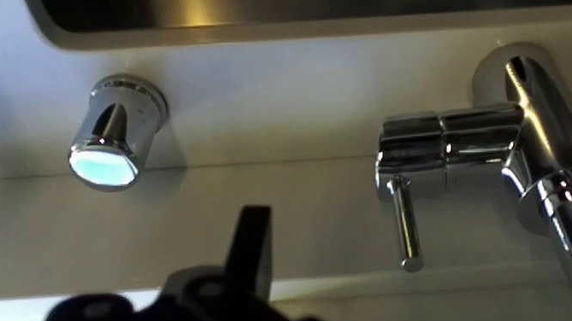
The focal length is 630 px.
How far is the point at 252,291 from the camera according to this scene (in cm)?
12.1

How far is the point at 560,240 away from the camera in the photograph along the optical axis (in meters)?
0.30

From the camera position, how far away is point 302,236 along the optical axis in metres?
0.39

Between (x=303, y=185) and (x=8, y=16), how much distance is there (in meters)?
0.20

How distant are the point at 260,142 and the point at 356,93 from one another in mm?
75

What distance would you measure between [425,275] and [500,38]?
5.90 inches

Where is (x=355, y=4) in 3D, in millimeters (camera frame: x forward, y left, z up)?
(413, -46, 103)

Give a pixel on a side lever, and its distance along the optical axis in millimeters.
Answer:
[405, 222], 320 millimeters

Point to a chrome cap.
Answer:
(117, 131)

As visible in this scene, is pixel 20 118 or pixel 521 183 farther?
pixel 20 118

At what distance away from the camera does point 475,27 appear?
36.9 cm

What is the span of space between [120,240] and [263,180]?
0.326 feet

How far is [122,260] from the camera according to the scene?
0.39 meters

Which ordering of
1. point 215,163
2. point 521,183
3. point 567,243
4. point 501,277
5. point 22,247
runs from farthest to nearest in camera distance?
point 215,163
point 22,247
point 501,277
point 521,183
point 567,243

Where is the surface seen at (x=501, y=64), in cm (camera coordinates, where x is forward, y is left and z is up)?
(37.5, -13.1, 5.9)

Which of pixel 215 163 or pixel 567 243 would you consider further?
pixel 215 163

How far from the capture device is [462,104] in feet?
1.33

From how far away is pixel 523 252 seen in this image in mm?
366

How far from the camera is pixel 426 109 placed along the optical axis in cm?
40.7
